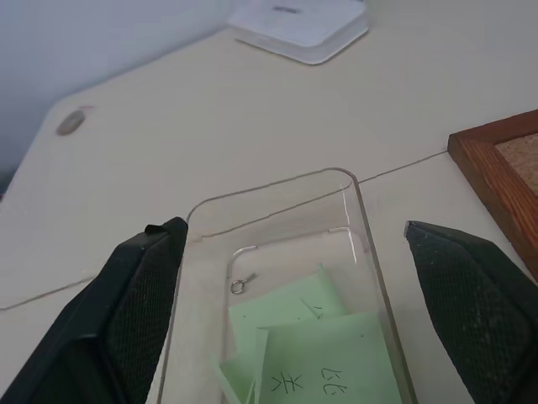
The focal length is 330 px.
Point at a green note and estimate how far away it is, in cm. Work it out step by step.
Location: (328, 361)
Edges: (263, 358), (388, 358)
Apparent size = 388 − 263 = 125 px
True size ≈ 6.1 cm
Distance from the camera = focal length × true size ÷ apparent size = 330 × 6.1 ÷ 125 = 16.1 cm
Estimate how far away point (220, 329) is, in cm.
19.5
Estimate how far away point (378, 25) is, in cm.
38.2
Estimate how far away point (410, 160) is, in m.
0.235
